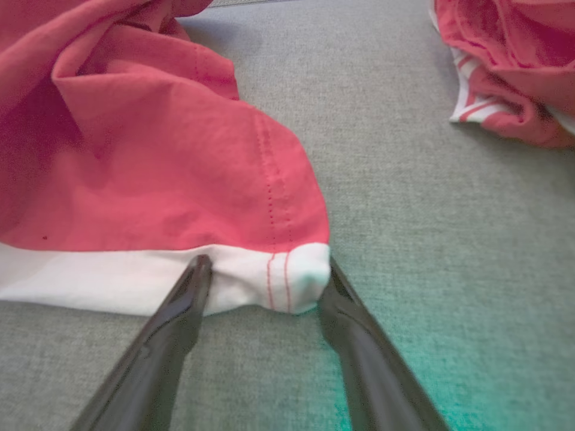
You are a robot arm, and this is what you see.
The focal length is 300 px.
distance from point <215, 168> to point <182, 144> (centimetres) = 1.7
point <215, 168> camera range (centimetres) = 10.7
less depth (point <423, 30> vs point <301, 289>) = point <301, 289>
depth to point <182, 144> (centimetres) = 11.0
point <73, 342> camera distance (centimetres) = 8.9
